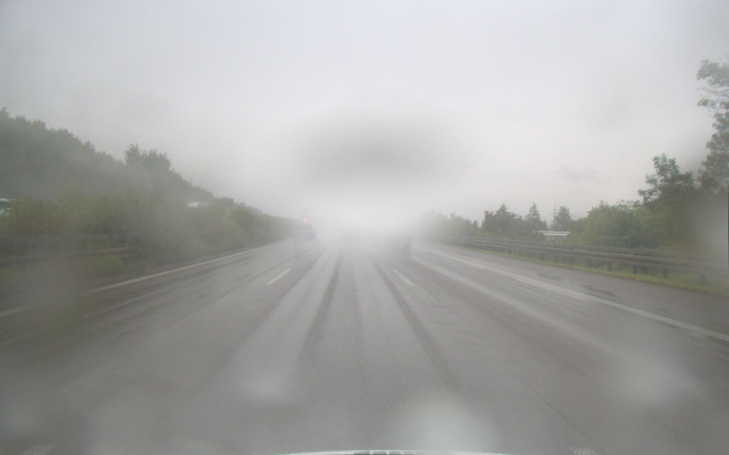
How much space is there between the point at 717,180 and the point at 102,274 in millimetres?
39960

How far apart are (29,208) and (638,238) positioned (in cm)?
2440

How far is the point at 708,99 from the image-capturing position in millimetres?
40897

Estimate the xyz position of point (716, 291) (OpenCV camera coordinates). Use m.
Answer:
(8.51, 1.58, 15.09)

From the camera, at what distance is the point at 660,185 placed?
132 ft

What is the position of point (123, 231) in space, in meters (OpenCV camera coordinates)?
(-7.89, 0.22, 19.56)

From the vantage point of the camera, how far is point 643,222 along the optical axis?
27.3 metres

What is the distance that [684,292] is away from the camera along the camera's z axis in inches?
610

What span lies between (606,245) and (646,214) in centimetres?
256

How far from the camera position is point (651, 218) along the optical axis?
94.0 feet

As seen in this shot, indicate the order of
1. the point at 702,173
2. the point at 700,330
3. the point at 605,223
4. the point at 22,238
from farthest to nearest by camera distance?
1. the point at 702,173
2. the point at 605,223
3. the point at 22,238
4. the point at 700,330

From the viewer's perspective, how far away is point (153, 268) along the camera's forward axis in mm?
20216

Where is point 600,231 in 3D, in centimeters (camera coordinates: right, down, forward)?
(1104, 37, 2946)

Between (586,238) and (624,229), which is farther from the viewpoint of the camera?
(586,238)

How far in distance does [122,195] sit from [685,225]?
23.9 meters

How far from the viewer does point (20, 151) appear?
52.0 m

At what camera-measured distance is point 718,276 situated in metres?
18.7

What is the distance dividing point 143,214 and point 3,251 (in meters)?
7.45

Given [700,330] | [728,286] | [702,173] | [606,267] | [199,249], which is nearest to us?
[700,330]

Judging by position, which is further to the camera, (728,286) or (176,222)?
(176,222)

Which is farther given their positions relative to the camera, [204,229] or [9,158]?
[9,158]

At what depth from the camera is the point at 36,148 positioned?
53.1m

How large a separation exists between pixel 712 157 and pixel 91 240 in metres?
40.8
